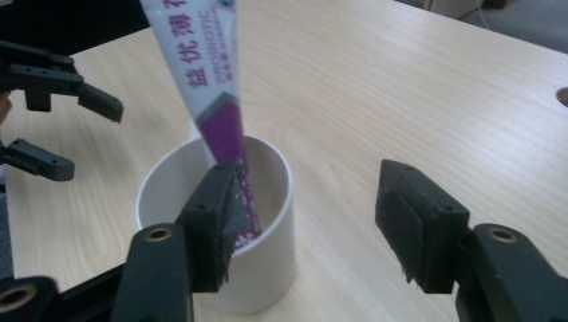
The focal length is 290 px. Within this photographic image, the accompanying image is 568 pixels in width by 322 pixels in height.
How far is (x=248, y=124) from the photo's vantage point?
1.039 ft

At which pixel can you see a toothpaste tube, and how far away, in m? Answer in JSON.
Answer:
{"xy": [215, 86], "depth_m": 0.124}

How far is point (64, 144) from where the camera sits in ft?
1.047

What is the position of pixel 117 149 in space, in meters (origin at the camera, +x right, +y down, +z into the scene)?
(-0.176, -0.012, 0.306)

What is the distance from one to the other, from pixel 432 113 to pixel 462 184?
92 mm

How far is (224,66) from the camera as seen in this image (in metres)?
0.123

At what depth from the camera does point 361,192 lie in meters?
0.249

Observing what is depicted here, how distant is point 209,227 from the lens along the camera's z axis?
70 mm

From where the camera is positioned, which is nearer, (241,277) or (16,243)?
(241,277)

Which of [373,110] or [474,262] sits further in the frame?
[373,110]

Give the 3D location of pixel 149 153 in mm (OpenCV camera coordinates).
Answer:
(-138, -7, 299)

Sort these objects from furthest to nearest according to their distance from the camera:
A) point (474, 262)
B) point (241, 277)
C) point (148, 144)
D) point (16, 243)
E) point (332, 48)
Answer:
point (332, 48) → point (148, 144) → point (16, 243) → point (241, 277) → point (474, 262)

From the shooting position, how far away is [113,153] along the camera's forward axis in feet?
0.994

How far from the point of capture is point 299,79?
362 millimetres

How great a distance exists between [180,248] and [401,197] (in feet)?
0.198

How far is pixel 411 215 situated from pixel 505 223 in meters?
0.202

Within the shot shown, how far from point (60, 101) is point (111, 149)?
0.138 m

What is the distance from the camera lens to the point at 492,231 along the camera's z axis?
0.217ft
